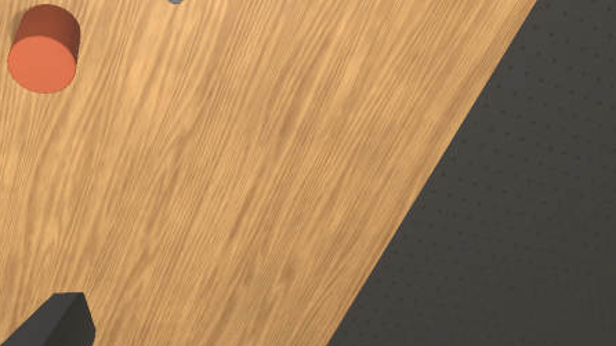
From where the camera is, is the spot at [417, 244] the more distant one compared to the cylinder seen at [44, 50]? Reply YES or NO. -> YES.
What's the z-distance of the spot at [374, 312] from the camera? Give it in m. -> Approximately 1.978 m.
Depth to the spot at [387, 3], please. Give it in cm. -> Approximately 49.4 cm.
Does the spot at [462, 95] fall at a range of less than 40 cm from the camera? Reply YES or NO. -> NO.
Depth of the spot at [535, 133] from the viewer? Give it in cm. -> Approximately 171.0 cm.
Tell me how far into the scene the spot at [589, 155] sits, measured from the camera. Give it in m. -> Approximately 1.815 m.
